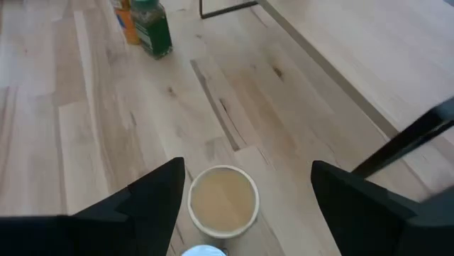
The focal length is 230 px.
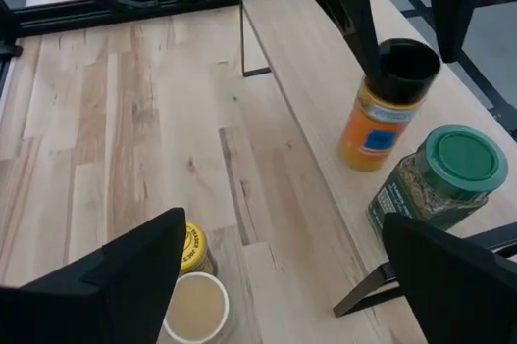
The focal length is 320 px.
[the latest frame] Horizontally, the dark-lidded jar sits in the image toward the right.
